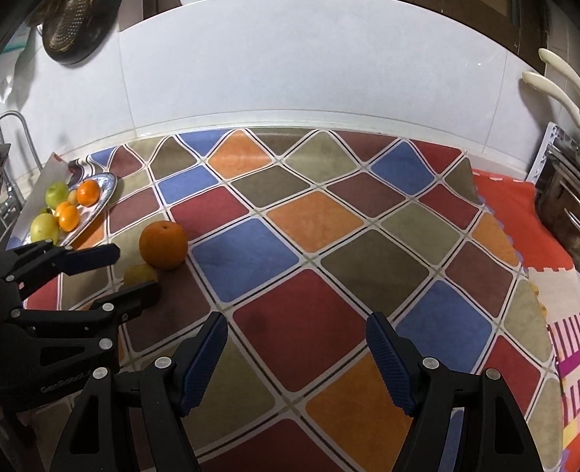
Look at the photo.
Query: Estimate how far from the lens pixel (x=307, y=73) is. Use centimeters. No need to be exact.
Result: 26 centimeters
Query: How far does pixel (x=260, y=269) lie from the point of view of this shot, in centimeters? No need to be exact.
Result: 18 centimeters
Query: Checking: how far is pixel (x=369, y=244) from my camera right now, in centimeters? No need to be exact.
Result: 20 centimeters
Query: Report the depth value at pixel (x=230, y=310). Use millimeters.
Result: 153 millimeters
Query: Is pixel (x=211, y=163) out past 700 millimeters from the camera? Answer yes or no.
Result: no
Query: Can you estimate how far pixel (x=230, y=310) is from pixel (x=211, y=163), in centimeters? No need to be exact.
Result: 23 centimeters
